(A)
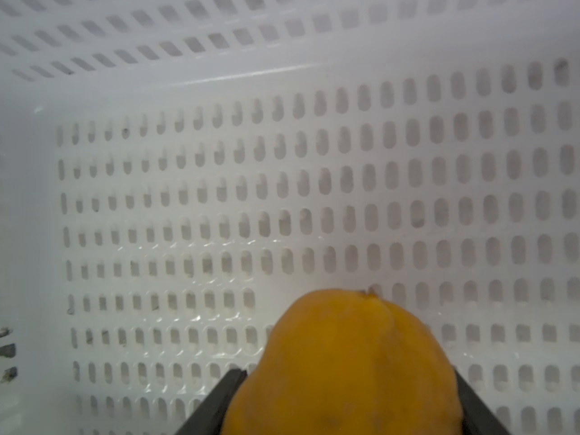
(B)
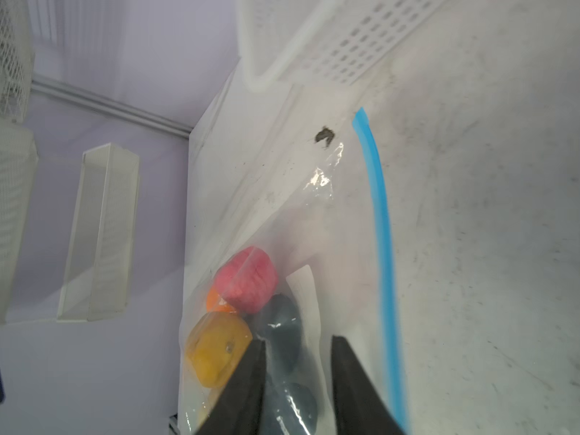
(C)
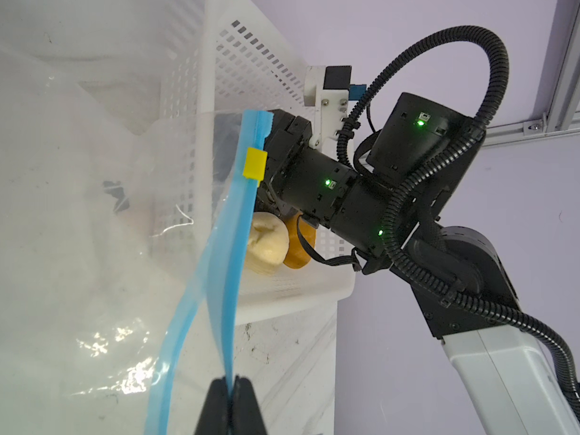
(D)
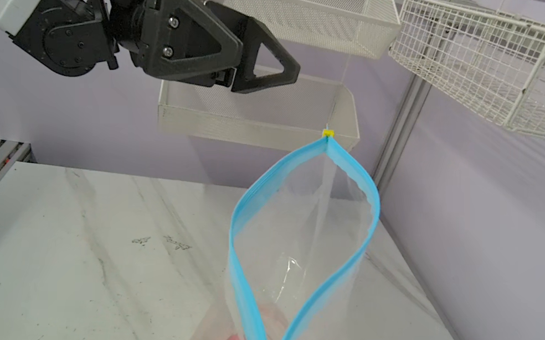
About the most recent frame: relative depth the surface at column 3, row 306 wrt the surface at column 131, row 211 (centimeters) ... -19.4
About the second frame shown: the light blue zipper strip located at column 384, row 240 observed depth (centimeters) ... 21.5
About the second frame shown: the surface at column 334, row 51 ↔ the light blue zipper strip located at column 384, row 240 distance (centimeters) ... 15.8
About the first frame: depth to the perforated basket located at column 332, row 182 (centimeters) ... 13.1
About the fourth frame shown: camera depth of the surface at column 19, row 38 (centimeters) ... 33.4
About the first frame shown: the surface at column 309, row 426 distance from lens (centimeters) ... 6.2
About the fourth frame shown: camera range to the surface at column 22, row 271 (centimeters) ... 46.9
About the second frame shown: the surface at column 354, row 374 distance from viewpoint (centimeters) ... 7.3
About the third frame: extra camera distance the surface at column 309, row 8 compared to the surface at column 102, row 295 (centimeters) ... 20.3
